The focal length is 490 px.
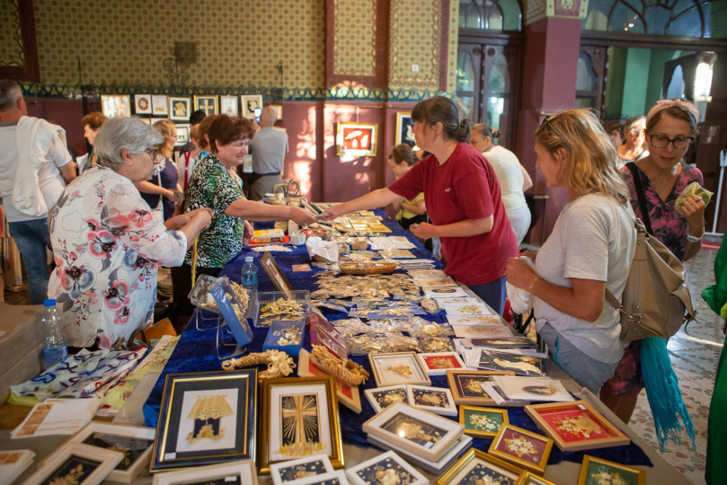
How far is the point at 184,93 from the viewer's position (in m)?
8.02

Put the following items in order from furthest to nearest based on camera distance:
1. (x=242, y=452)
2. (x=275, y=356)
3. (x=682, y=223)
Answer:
(x=682, y=223)
(x=275, y=356)
(x=242, y=452)

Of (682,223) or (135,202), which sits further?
(682,223)

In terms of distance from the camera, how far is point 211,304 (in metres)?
2.08

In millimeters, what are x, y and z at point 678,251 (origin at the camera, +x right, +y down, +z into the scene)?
(1643, 45, 2564)

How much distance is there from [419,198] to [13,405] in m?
3.82

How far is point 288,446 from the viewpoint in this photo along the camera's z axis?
1.32 metres

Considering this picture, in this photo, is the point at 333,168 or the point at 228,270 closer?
the point at 228,270

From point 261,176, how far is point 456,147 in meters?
4.78

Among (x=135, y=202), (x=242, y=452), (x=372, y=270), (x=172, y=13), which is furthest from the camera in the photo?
(x=172, y=13)

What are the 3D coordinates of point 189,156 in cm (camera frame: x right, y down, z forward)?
(-186, -92, 525)

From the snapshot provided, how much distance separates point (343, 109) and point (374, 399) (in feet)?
23.2

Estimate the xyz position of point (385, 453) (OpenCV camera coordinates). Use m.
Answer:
(0.06, 0.57, 1.33)

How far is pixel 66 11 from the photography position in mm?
7652

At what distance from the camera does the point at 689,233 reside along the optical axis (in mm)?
2580

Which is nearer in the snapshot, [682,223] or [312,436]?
[312,436]

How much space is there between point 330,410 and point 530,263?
1.06 metres

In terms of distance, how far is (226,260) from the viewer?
3242mm

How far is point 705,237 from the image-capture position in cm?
893

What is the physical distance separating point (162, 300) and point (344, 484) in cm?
449

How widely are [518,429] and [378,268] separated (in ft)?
5.38

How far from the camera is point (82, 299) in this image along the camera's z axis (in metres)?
2.13

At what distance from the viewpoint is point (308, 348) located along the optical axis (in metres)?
1.93
